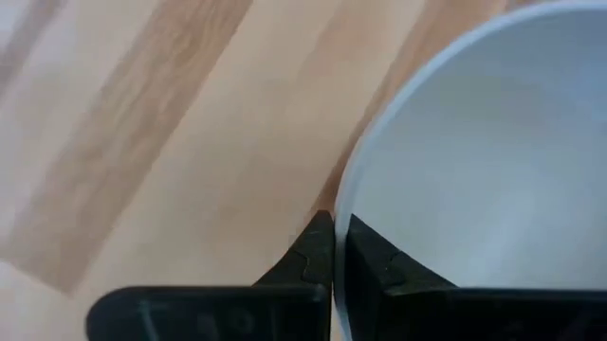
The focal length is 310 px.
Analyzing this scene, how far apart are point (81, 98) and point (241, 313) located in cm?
17.8

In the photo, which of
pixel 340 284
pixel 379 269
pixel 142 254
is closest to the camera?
pixel 379 269

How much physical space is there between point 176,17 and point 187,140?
2.83 inches

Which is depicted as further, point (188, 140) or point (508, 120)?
point (188, 140)

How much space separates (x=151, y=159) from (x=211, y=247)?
0.057m

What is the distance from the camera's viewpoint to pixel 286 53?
0.176 metres

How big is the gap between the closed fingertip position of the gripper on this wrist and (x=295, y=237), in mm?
61

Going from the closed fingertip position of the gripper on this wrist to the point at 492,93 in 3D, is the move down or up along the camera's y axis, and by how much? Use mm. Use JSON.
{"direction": "up", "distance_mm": 48}

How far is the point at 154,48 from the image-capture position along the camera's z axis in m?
0.169

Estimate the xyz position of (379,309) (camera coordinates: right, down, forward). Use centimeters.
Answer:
(1.4, 2.7, 5.9)

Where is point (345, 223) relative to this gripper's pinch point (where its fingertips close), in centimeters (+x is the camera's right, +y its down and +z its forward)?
(0.2, -0.3, -1.7)

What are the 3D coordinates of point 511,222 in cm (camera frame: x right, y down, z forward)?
(8.9, 2.2, 13.0)

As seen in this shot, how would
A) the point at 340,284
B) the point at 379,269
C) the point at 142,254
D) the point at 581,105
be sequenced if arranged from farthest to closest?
1. the point at 142,254
2. the point at 581,105
3. the point at 340,284
4. the point at 379,269

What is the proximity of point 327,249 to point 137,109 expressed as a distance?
0.141m

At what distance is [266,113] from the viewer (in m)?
0.171

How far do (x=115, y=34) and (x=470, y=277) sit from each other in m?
0.217

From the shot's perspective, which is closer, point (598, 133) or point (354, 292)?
point (354, 292)

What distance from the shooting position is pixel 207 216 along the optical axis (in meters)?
0.162

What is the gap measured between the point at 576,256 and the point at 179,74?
0.211 m

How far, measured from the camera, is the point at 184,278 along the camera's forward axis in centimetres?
15.7

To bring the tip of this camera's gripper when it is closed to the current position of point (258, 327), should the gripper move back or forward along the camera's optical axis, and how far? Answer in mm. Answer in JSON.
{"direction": "back", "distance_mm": 75}

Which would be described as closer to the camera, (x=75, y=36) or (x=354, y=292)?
(x=354, y=292)

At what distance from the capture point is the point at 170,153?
16.3 cm

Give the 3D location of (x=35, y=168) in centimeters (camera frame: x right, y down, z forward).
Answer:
(-13.8, -0.2, 15.5)

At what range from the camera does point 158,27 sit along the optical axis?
170mm

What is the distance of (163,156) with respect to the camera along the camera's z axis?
0.534 ft

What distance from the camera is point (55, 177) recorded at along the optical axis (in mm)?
156
